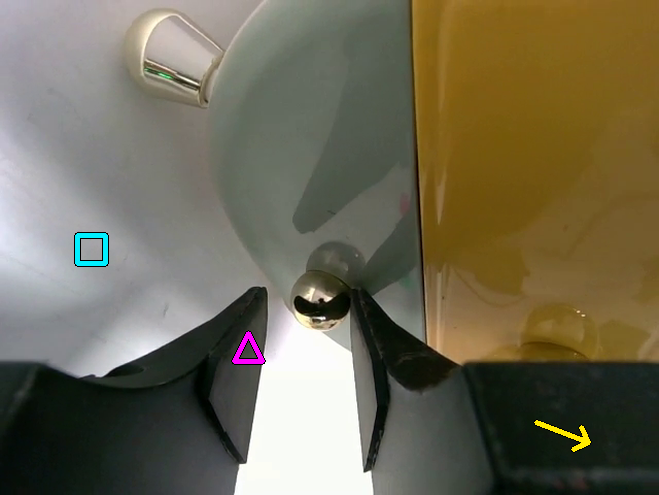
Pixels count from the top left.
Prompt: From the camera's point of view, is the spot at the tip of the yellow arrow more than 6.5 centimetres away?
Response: no

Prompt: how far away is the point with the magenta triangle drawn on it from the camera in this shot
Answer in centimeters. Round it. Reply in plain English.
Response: The point with the magenta triangle drawn on it is at a depth of 11 centimetres.

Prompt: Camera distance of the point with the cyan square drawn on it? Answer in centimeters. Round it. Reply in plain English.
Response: From the viewpoint of this photo, the point with the cyan square drawn on it is 13 centimetres away.

